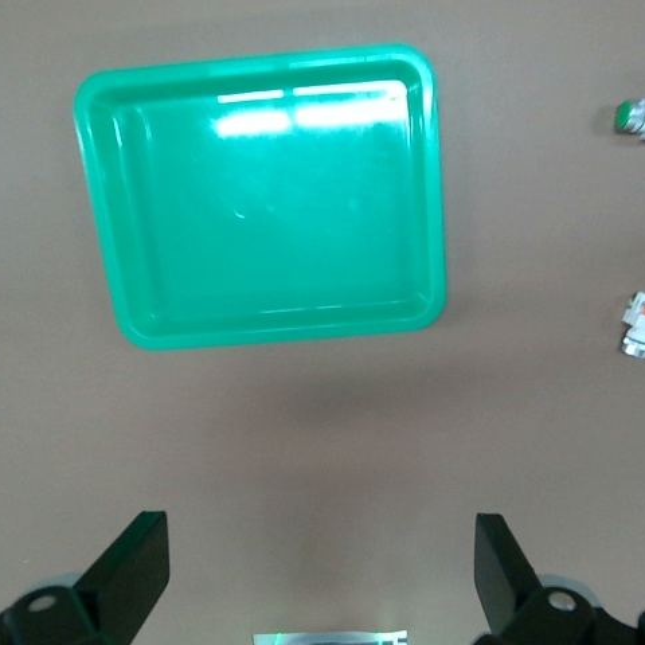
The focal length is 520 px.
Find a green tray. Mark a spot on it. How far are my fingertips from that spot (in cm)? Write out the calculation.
Where the fingertips would meet: pixel (323, 525), depth ≈ 16.4 cm
Green tray: pixel (266, 187), depth ≈ 51.5 cm
Ahead = object depth - fingertip depth = 51.5 - 16.4 = 35.1 cm
Right of the fingertips ≈ -7.8 cm
Down from the fingertips ≈ -20.2 cm
Straight-line distance = sqrt(ahead^2 + right^2 + down^2) = sqrt(35.1^2 + (-7.8)^2 + (-20.2)^2) = 41.2 cm
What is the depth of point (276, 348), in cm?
55.9
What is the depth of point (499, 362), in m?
0.561
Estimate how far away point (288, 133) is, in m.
0.501
